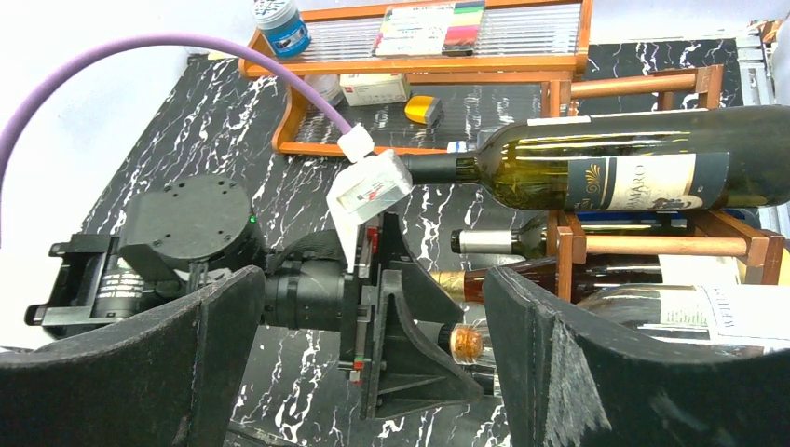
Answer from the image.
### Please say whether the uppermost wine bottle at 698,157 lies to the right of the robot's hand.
Yes.

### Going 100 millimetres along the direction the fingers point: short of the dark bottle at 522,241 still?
Yes.

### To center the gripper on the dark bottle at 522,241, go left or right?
Right.

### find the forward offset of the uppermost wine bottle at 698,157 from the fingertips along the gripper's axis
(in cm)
12.6 centimetres.

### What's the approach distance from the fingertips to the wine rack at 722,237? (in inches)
3.5 inches.

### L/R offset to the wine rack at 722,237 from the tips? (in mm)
Right 237 millimetres.

